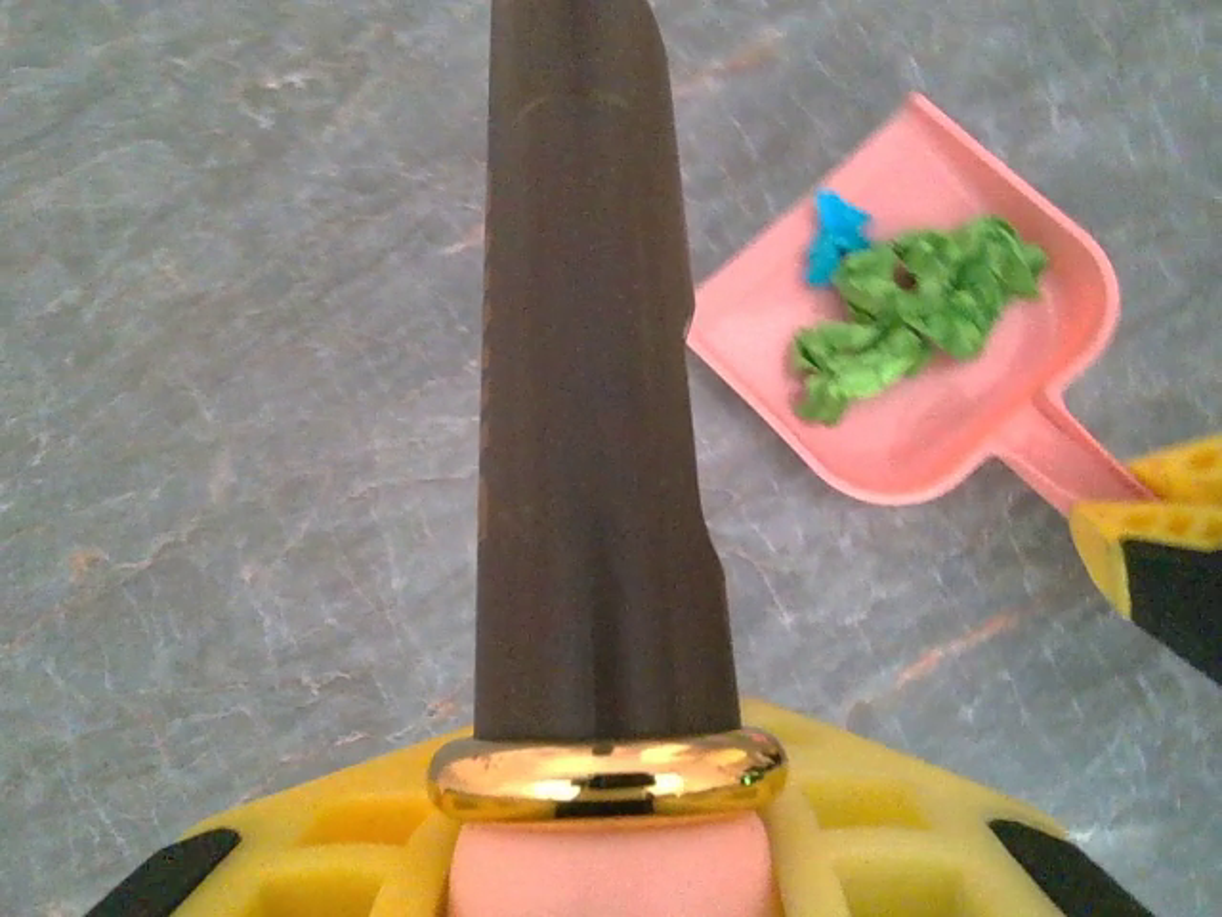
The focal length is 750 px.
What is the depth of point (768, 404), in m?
0.31
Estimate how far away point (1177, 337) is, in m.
0.30
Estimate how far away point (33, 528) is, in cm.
34.6
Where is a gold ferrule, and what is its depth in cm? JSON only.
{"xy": [608, 774], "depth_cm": 5.4}
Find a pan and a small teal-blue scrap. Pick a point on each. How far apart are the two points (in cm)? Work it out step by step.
Pan: at (993, 411), depth ~ 29.9 cm
Small teal-blue scrap: at (835, 234), depth ~ 30.8 cm
Offset across the image ~ 9.5 cm
Depth offset = 30.8 - 29.9 = 0.9 cm
Straight-line distance = sqrt(offset across the image**2 + depth offset**2) = sqrt(9.5**2 + 0.9**2) = 9.5 cm
